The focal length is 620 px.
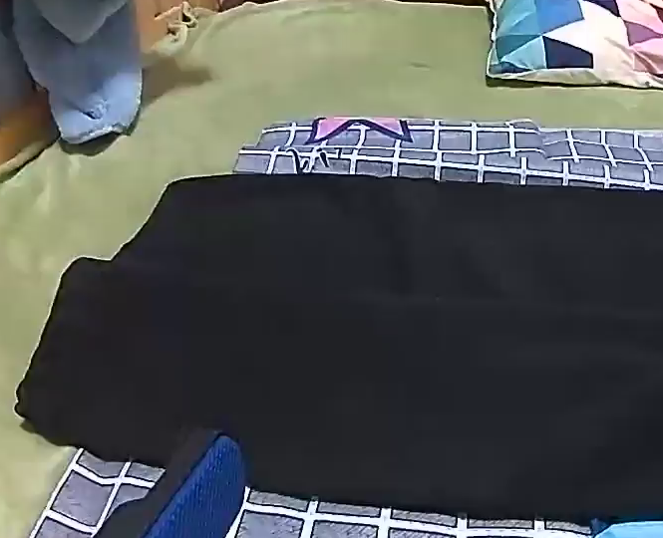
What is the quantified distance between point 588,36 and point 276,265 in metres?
0.609

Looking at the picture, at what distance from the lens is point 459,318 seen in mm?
439

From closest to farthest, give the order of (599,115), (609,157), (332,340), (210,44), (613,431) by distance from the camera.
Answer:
(613,431), (332,340), (609,157), (599,115), (210,44)

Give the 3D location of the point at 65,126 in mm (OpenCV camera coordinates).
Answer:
(-360, -179, 744)

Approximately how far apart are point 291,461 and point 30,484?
185 mm

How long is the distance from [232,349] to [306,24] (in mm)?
803

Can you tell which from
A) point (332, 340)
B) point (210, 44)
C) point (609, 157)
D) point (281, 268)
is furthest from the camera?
point (210, 44)

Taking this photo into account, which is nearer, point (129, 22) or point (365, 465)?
point (365, 465)

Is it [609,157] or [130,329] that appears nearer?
[130,329]

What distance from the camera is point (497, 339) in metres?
0.416

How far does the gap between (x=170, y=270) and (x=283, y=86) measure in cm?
48.0

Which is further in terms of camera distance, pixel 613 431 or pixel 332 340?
pixel 332 340

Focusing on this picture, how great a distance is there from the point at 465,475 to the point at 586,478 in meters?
0.071

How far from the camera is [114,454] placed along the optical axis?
37.9cm

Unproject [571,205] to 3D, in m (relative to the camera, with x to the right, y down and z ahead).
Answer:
(0.224, -0.060, 0.546)

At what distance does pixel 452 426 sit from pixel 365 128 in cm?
43.2

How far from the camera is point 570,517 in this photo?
30.7cm

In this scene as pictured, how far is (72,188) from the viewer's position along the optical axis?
67.7 centimetres

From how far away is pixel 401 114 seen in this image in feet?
2.521

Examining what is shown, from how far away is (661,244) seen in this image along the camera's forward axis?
491mm

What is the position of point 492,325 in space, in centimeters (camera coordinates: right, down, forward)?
(11.4, 4.1, 42.7)

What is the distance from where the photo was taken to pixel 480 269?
1.596ft

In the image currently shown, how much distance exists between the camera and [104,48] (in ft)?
2.544
